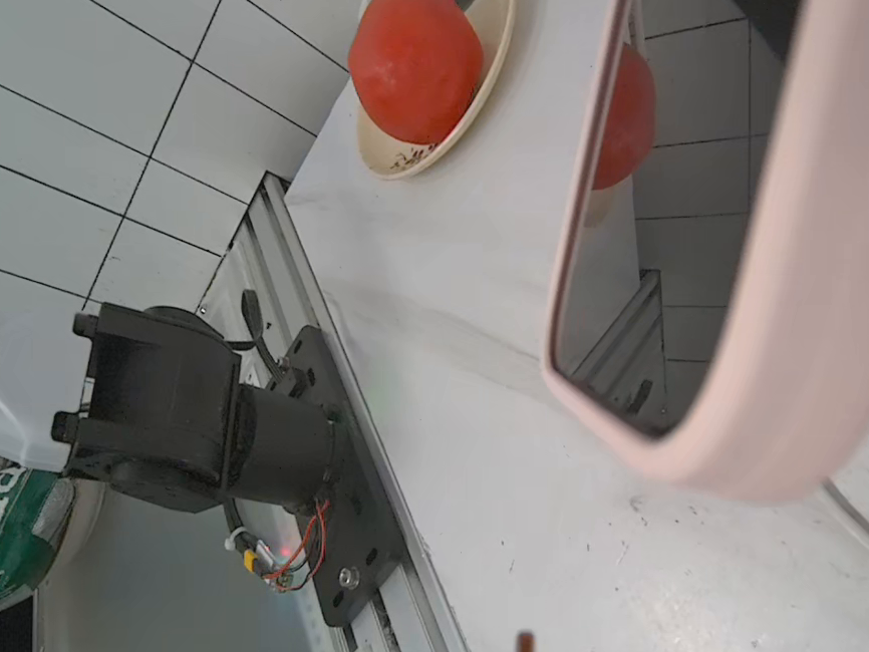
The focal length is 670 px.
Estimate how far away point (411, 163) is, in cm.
44.4
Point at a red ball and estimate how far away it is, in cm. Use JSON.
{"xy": [416, 44], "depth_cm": 38.2}
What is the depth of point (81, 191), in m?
0.564
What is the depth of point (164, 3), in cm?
51.1
